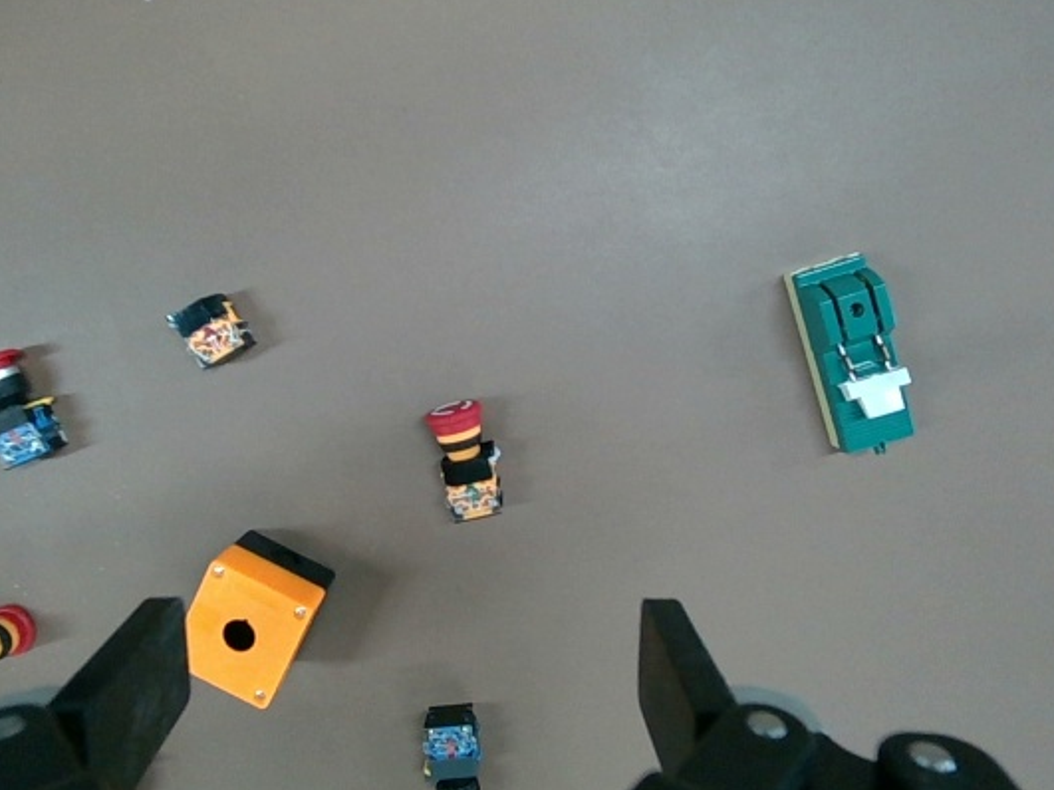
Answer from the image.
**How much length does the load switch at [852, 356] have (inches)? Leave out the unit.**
4.9

